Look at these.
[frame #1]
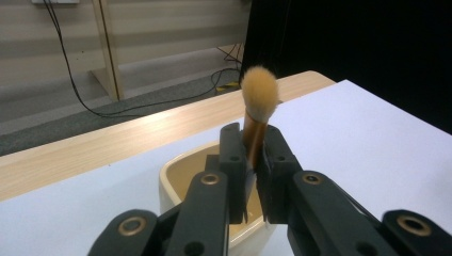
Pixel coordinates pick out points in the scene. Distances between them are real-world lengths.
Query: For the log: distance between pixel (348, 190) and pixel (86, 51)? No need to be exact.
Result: 130 cm
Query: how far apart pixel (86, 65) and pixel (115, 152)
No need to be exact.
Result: 108 cm
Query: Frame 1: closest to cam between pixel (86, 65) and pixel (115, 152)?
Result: pixel (115, 152)
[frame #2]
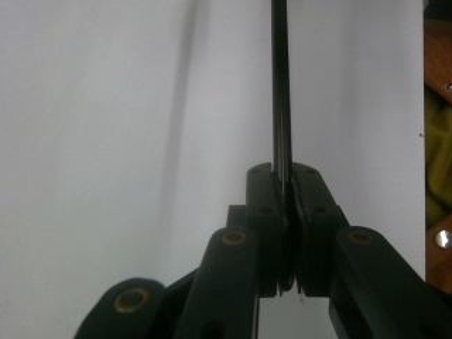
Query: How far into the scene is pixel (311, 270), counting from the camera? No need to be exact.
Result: 8 cm
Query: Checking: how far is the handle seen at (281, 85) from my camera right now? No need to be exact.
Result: 10 cm
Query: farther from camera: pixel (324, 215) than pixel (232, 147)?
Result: no
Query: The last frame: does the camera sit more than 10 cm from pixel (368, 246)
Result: no
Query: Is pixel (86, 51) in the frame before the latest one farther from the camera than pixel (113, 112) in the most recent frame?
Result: yes
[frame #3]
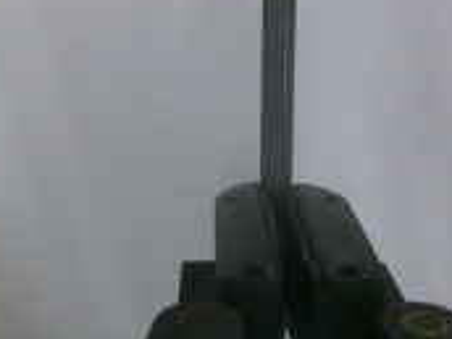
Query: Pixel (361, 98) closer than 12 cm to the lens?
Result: no
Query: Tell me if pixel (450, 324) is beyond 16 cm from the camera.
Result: no
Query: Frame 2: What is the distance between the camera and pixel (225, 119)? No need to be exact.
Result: 17 cm
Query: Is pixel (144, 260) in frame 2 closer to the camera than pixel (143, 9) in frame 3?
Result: yes
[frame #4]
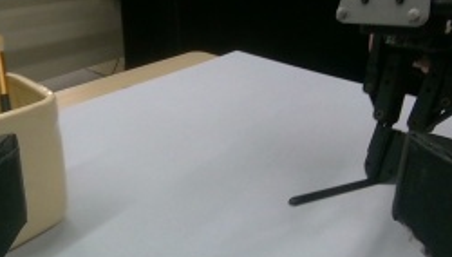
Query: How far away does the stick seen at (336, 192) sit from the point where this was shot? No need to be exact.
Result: 38 cm
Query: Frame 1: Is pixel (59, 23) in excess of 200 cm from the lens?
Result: no
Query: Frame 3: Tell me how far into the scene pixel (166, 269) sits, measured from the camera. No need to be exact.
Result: 17 cm
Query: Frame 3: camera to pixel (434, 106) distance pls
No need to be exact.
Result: 17 cm
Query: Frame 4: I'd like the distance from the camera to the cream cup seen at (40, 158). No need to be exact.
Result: 26 cm
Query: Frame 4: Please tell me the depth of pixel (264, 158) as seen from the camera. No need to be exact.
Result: 43 cm
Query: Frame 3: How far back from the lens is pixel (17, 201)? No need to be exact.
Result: 18 cm
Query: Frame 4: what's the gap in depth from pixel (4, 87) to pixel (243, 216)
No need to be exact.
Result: 5 cm
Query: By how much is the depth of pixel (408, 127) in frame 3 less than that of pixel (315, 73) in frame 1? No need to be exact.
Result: 50 cm
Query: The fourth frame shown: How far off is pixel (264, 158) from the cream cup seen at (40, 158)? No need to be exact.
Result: 24 cm
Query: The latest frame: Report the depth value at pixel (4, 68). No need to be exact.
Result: 29 cm
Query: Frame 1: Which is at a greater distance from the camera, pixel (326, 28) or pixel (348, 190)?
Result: pixel (326, 28)
